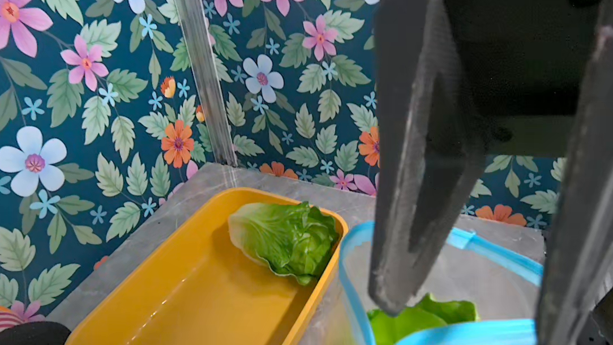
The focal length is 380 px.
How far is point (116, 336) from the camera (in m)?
0.498
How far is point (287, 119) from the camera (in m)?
0.793
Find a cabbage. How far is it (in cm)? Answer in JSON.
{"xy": [287, 236], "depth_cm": 54.2}
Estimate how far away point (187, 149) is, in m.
0.786
